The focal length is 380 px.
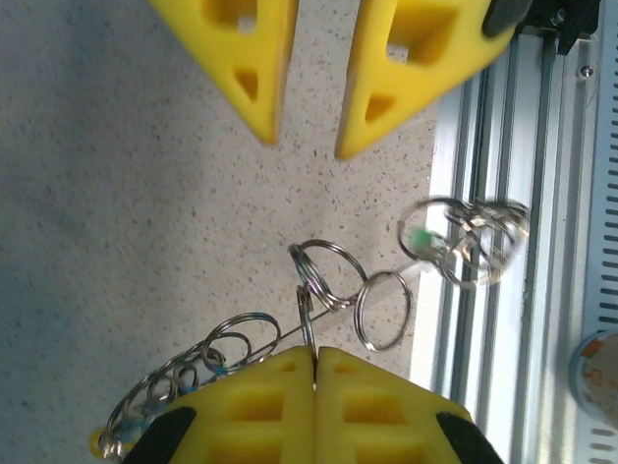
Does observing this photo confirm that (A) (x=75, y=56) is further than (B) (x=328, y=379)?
Yes

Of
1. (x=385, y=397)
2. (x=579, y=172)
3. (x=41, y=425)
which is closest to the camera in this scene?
(x=385, y=397)

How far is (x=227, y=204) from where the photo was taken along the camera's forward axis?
31.1cm

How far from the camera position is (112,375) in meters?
0.30

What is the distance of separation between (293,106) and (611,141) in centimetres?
27.0

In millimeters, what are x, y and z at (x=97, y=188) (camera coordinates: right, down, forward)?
(-173, -36, 311)

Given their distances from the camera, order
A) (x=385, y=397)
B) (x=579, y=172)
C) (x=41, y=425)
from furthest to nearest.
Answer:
(x=579, y=172)
(x=41, y=425)
(x=385, y=397)

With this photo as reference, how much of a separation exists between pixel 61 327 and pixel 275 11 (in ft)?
1.07

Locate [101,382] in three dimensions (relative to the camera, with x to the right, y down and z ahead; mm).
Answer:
(-163, 118, 298)

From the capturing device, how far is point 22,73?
31.8cm

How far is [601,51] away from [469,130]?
0.14 m

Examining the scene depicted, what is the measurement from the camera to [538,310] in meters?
0.31

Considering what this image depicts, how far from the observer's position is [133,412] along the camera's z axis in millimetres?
294

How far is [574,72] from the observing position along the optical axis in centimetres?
32.2

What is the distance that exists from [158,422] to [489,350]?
0.994 ft

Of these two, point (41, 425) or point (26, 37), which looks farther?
point (26, 37)

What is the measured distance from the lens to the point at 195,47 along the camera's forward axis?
69 mm

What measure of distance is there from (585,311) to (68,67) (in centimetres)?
47.3

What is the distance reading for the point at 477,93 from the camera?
0.32 m

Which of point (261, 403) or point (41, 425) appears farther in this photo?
point (41, 425)

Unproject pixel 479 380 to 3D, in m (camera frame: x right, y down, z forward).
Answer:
(0.136, 0.118, 0.302)

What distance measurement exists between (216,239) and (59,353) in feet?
0.50

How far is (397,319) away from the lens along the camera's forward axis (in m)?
0.30
